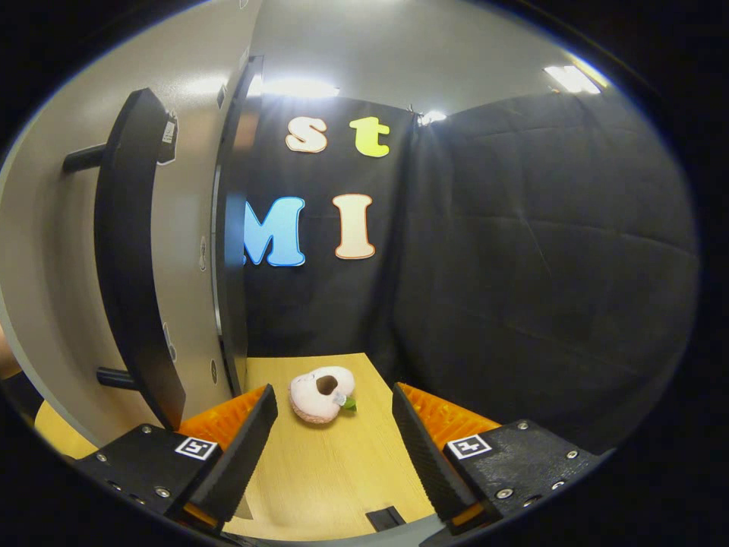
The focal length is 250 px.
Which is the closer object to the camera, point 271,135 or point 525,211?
point 525,211

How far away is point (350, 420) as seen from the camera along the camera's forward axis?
489 millimetres

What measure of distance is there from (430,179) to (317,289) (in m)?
0.68

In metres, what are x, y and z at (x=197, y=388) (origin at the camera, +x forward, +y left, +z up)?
(0.175, 0.166, -0.134)

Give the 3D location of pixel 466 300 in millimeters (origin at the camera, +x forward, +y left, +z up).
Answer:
(754, -344, -99)

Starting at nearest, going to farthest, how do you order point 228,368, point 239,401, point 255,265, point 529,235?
point 239,401
point 228,368
point 529,235
point 255,265

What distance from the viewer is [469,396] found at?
0.68 m

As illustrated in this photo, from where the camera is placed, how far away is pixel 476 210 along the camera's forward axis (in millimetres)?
743

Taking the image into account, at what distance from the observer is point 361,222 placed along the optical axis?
3.153 ft

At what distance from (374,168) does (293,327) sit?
32.99 inches

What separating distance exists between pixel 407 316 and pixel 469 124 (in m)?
0.94

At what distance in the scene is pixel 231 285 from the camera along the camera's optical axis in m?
0.39

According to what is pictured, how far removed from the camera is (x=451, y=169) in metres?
0.83

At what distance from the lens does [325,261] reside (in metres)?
0.91

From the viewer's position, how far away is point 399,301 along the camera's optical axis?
99.3 centimetres

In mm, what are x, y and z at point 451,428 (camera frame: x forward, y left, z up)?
(85, -44, -80)

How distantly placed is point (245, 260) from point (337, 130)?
2.613 ft

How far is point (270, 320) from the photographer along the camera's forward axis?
829mm

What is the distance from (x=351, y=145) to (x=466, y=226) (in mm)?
653

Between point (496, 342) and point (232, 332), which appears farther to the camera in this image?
point (496, 342)

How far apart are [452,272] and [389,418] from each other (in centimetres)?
56.5

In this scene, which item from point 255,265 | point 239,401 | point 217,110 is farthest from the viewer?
point 255,265

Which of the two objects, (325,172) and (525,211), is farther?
(325,172)
